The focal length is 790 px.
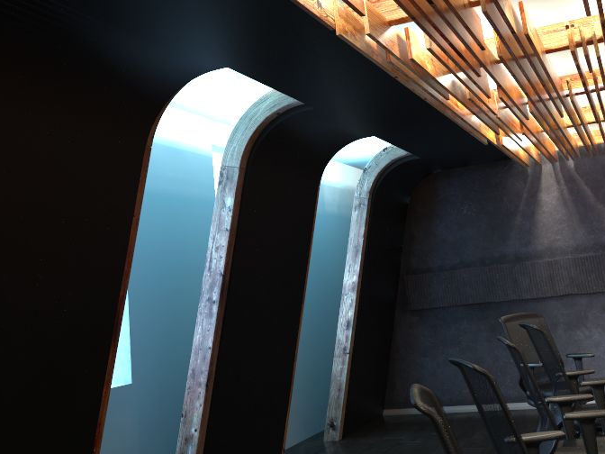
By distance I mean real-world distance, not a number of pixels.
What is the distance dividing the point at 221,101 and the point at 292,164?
1.16 metres

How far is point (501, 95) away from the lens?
239 inches

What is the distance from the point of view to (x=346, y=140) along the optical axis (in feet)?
25.2

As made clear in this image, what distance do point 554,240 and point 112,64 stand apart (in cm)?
728

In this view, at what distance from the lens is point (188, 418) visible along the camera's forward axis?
256 inches

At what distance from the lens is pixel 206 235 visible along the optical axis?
323 inches

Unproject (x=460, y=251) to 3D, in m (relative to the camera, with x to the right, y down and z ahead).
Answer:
(2.09, 0.31, 10.67)

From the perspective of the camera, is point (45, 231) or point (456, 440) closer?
point (456, 440)

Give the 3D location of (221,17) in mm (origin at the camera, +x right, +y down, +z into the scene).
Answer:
(-431, -1094, 4048)

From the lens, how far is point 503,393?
34.1 feet

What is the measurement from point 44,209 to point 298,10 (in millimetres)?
1770

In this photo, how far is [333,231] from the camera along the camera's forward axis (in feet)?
38.1

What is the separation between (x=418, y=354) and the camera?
10.9 metres

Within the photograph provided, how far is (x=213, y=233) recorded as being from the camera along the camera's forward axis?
21.3 feet

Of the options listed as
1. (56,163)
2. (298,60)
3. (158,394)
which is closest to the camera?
(56,163)

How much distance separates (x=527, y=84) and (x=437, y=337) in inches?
210

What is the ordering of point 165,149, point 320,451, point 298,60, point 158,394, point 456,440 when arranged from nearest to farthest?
1. point 456,440
2. point 298,60
3. point 158,394
4. point 165,149
5. point 320,451

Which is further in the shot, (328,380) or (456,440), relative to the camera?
(328,380)

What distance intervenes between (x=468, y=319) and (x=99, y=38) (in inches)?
298

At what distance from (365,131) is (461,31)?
303cm

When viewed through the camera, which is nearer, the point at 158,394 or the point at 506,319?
the point at 158,394

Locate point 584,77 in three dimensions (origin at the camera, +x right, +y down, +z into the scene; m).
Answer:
(2.14, -1.12, 5.89)

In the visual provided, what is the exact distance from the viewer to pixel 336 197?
11919 mm
